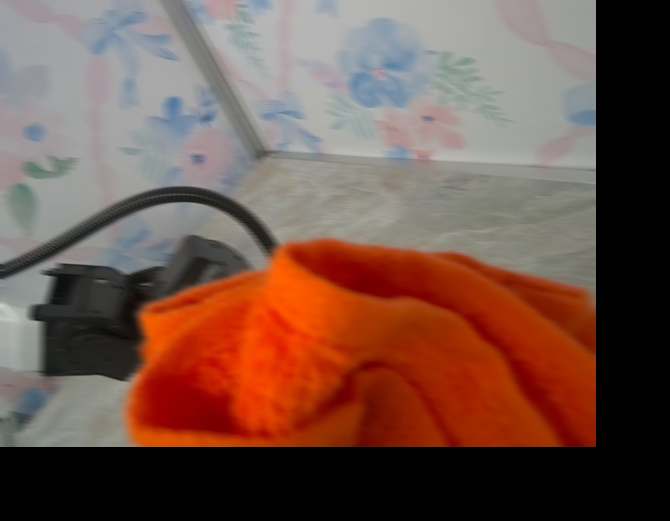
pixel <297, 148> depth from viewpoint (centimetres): 85.6
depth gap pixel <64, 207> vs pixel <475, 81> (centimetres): 14.5
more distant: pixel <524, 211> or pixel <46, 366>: pixel <524, 211>
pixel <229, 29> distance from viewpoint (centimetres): 72.9
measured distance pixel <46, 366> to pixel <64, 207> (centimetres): 46.4
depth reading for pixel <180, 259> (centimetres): 31.9
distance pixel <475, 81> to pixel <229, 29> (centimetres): 46.0
